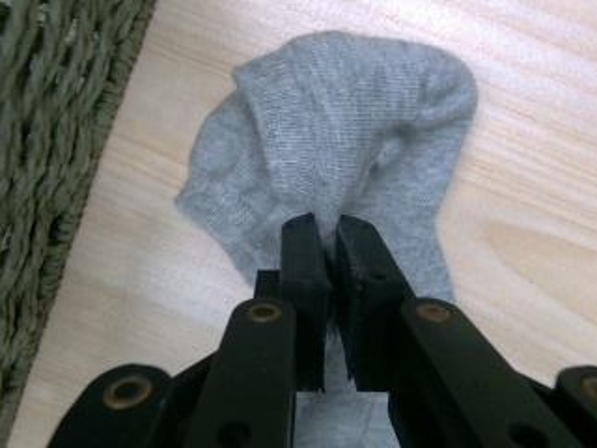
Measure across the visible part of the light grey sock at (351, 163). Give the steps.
True span ~ 7.4 cm
Opposite edges: (194, 144), (449, 175)
Span in pixels = sqrt((449 - 194)**2 + (175 - 144)**2) = 257 px
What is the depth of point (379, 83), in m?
0.09
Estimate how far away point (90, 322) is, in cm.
14.2
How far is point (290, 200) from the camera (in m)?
0.10
